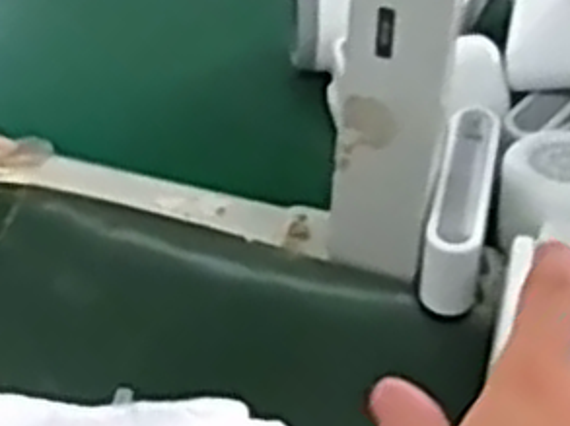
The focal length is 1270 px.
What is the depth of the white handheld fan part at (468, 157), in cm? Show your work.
Opposite edges: (484, 35), (445, 318)
Actual span ~ 13.3 cm
Span in the image = sqrt((484 - 445)**2 + (318 - 35)**2) = 286 px
Distance = focal length * actual span / span in the image = 1270 * 13.3 / 286 = 59.1 cm
